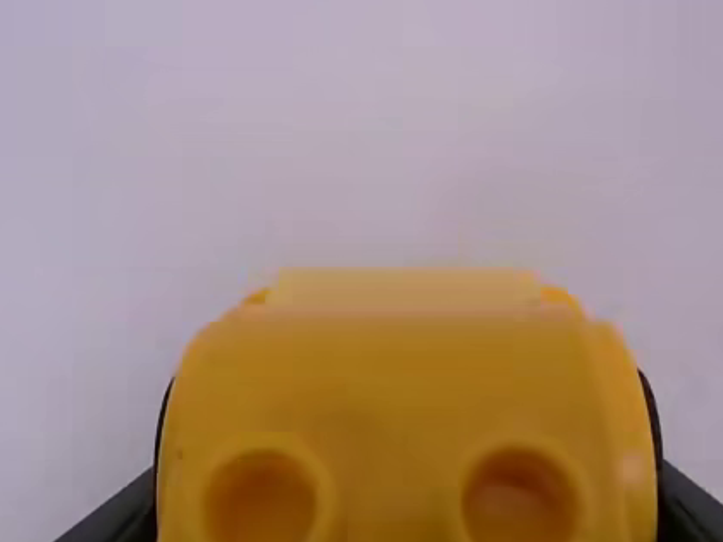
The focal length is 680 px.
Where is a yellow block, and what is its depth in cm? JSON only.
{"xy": [405, 463], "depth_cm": 6.4}
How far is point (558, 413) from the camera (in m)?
0.068
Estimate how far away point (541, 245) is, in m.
0.208
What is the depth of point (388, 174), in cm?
19.6
